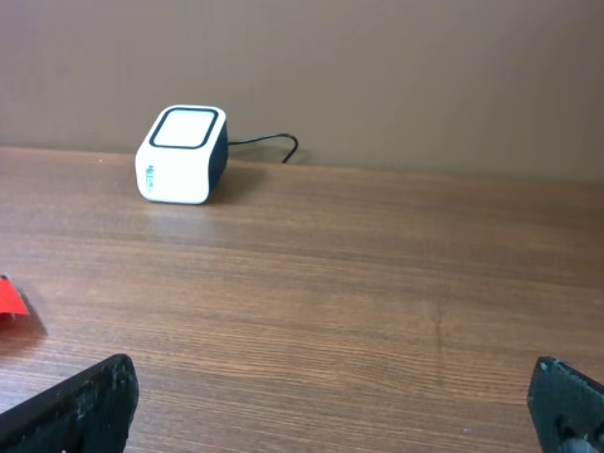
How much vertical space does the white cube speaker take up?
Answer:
I'd say 3.3 inches.
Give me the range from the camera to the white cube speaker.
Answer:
Roughly 18.6 inches.
